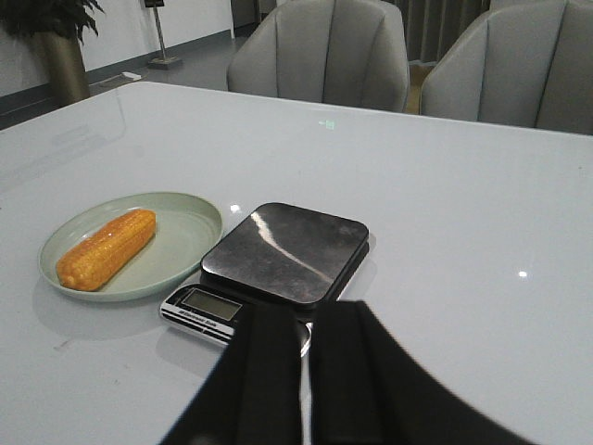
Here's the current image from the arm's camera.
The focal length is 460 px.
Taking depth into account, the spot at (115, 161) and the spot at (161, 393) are 48.7 centimetres apart.
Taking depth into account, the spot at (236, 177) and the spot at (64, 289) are 30.9 centimetres apart.
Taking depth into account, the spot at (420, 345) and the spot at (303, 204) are 26.4 centimetres apart.
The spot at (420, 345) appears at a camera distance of 39.6 centimetres.
